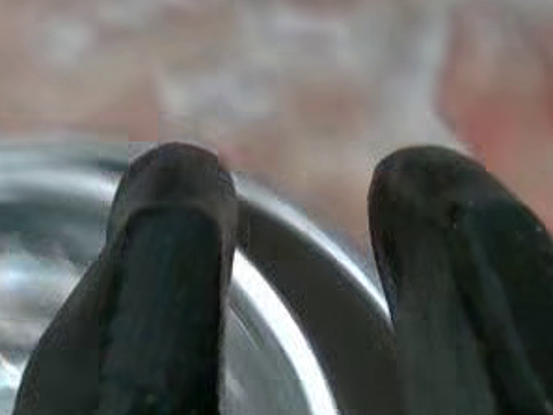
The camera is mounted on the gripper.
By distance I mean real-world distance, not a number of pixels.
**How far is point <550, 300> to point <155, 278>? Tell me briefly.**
approx 0.034 m

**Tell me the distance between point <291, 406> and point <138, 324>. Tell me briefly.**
Looks like 0.067 m.

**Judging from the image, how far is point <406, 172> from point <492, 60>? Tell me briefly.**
About 0.159 m.

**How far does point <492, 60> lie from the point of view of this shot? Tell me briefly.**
Close to 0.238 m.

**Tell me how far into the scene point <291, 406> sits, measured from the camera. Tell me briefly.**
About 0.123 m from the camera.

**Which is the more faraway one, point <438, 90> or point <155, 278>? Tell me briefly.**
point <438, 90>

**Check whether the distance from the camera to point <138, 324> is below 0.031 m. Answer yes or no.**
no

